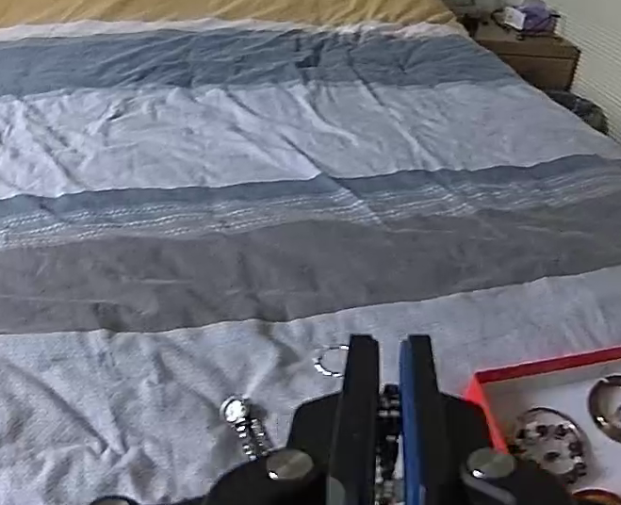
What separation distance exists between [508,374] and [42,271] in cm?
46.5

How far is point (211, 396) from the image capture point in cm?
46.8

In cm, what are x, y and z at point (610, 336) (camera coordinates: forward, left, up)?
(52.6, -29.9, -9.1)

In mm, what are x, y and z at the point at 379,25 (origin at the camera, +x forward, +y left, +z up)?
(1375, -165, 571)

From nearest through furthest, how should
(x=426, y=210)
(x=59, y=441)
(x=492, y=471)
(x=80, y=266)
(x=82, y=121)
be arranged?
(x=492, y=471)
(x=59, y=441)
(x=80, y=266)
(x=426, y=210)
(x=82, y=121)

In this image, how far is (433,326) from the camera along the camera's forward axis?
0.539 m

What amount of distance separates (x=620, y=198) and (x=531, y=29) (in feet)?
4.310

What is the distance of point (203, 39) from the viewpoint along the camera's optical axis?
1.188 meters

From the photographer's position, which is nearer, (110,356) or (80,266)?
(110,356)

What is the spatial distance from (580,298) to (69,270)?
0.542 meters

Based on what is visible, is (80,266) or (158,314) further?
(80,266)

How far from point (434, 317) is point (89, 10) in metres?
1.160

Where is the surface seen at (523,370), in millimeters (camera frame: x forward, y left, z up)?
(462, -178, -104)

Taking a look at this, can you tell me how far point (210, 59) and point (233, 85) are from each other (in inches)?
4.96

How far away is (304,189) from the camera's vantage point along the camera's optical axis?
731 millimetres

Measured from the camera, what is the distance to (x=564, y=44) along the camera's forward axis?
1.772 m

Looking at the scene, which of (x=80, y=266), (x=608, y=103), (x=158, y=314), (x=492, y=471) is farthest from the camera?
(x=608, y=103)

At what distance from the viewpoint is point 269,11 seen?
136.3cm

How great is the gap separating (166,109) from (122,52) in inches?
12.04

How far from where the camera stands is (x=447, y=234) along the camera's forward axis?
66.4 cm

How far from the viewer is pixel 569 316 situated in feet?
1.807

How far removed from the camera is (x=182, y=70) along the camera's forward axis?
3.401 ft

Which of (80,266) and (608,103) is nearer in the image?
(80,266)
